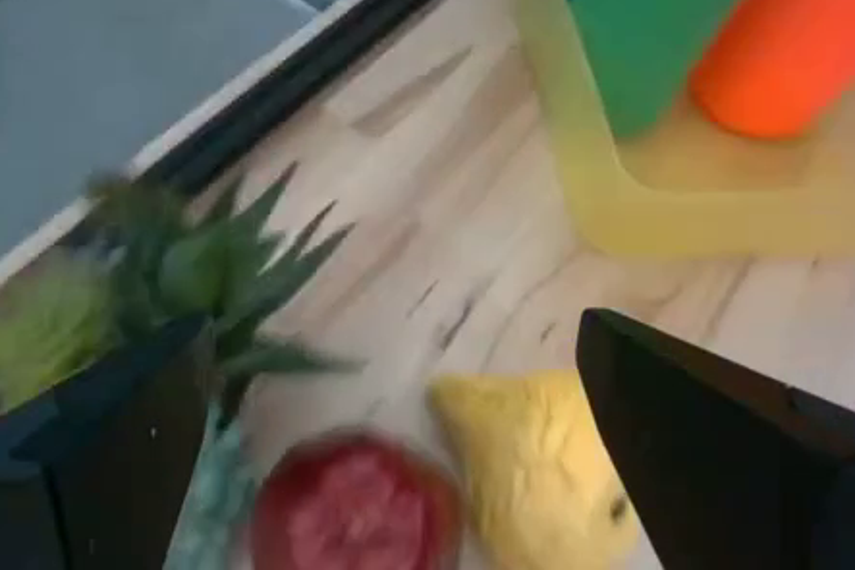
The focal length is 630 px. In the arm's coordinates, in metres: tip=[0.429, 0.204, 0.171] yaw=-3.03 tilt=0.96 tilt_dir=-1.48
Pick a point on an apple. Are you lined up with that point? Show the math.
Apple: at (352, 503)
Where the gripper would land if lowered straight down: (378, 476)
Gap right in the picture ≈ -0.008 m
Gap up in the picture ≈ -0.008 m
Picture right, in the arm's axes = (cos(yaw), sin(yaw)) = (cos(-3.03), sin(-3.03)) = (-0.994, -0.111)
Picture up, in the arm's axes = (-sin(yaw), cos(yaw)) = (0.111, -0.994)
Move = gap right × picture right + gap up × picture up = -0.008 × (-0.994, -0.111) + (-0.008) × (0.111, -0.994) = (0.007, 0.009) m
Goal = tip + move = (0.429, 0.204) + (0.007, 0.009) = (0.436, 0.213) m
Distance to move = √(0.007² + 0.009²) = 0.011 m
Lined up (within 0.02 m)? 0.011 < 0.02, so yes
